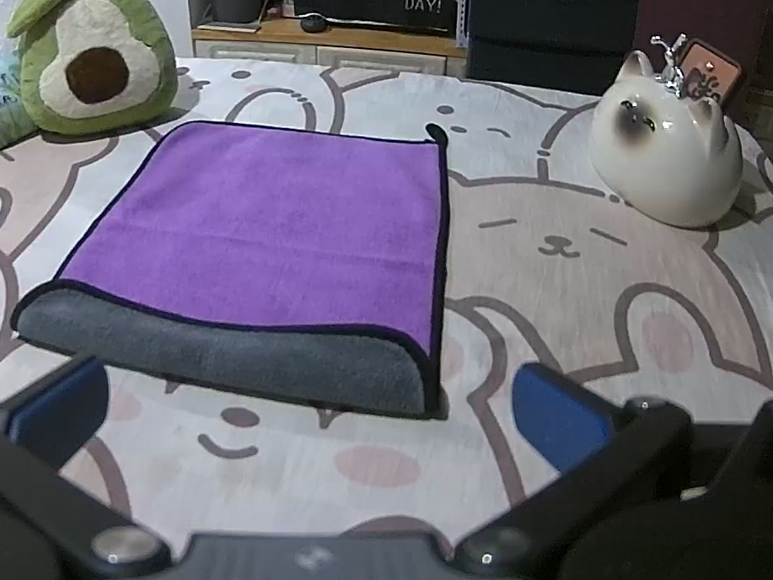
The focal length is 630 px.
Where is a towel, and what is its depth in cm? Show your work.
Position in the image: (278, 231)
Opposite edges: (60, 265), (446, 273)
Size in pixels = √((446 - 60)² + (273 - 265)²) = 386 px
Actual size ≈ 30.4 cm
Depth = focal length · actual size / size in pixels = 630 · 30.4 / 386 = 49.6 cm
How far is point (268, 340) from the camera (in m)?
0.40
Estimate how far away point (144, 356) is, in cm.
39.6
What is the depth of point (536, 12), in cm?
123.7
